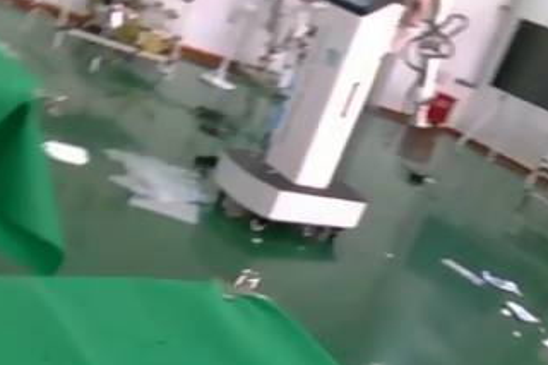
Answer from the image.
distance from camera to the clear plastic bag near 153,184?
The clear plastic bag near 153,184 sits about 321.0 cm away.
